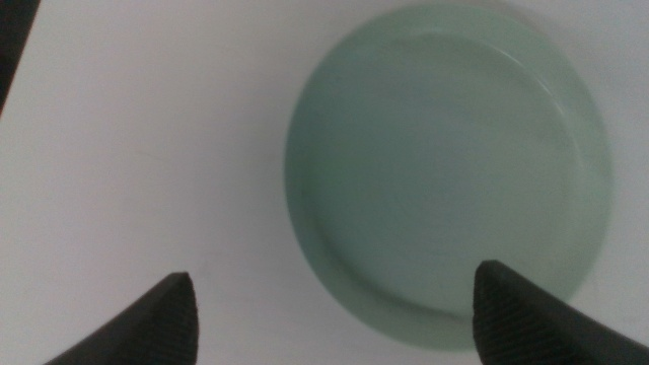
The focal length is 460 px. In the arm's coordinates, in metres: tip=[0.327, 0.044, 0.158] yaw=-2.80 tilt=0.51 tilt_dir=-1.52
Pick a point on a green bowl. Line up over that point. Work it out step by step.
Green bowl: pixel (446, 172)
Spot straight below the gripper: (300, 264)
Gap right in the image: about 0.086 m
Gap up in the image: about 0.048 m
Image right, in the arm's axes = (cos(yaw), sin(yaw)) = (cos(-2.80), sin(-2.80)) = (-0.942, -0.335)
Image up, in the arm's axes = (-sin(yaw), cos(yaw)) = (0.335, -0.942)
Move = gap right * image right + gap up * image up = 0.086 * (-0.942, -0.335) + 0.048 * (0.335, -0.942) = (-0.065, -0.074) m
Target = tip + move = (0.327, 0.044) + (-0.065, -0.074) = (0.262, -0.030) m
Length of the move = sqrt((-0.065)^2 + (-0.074)^2) = 0.098 m
Already lined up (within 0.02 m)? 0.098 >= 0.02, so no
